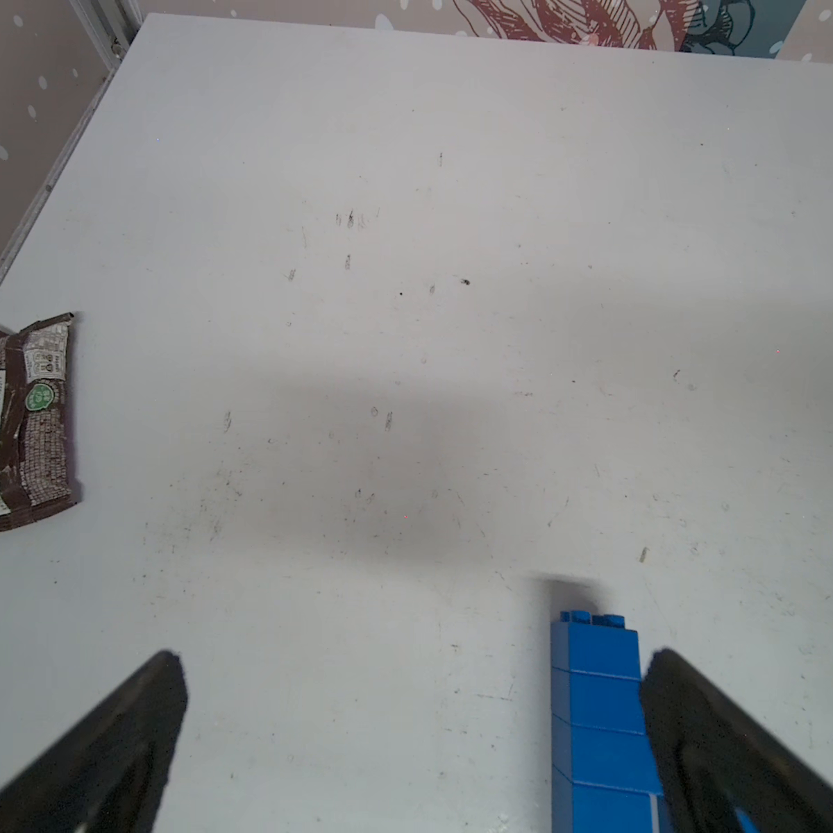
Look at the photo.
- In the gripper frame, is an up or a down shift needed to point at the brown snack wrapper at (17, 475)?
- Down
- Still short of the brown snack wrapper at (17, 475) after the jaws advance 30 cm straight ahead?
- No
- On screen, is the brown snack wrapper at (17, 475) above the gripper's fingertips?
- Yes
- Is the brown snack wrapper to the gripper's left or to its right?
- Left
